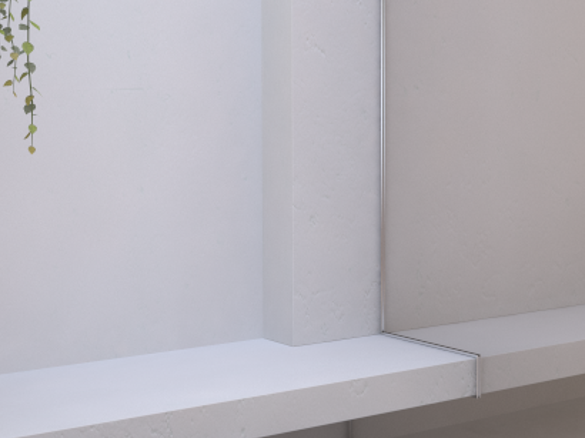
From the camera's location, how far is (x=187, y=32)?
11.7 feet

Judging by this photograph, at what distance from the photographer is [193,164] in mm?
3608

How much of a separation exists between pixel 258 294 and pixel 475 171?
83 centimetres

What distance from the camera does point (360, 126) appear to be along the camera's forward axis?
3630mm

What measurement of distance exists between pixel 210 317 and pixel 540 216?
3.62ft

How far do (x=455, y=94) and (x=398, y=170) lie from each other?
0.36m

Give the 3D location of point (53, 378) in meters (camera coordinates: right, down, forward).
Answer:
(-0.57, 0.41, 3.32)

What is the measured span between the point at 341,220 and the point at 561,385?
94 centimetres

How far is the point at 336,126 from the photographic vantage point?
359 centimetres

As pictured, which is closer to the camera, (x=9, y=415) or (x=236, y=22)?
(x=9, y=415)

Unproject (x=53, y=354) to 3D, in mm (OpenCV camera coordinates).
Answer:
(-598, 359, 3470)

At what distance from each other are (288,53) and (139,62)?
40 cm

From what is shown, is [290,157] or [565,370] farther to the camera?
[290,157]

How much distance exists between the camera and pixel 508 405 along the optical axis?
10.4 feet

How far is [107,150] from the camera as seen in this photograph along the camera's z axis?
11.5 ft

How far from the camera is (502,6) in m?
3.10

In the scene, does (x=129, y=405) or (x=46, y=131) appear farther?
(x=46, y=131)

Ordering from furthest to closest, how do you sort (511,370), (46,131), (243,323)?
(243,323) → (46,131) → (511,370)

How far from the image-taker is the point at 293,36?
3.51 m

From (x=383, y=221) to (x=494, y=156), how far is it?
0.59 meters

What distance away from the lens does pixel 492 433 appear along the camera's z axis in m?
3.22

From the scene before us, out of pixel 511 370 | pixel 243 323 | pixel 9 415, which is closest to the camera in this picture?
pixel 9 415

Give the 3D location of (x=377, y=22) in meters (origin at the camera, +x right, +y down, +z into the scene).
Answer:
(0.24, -0.59, 3.63)
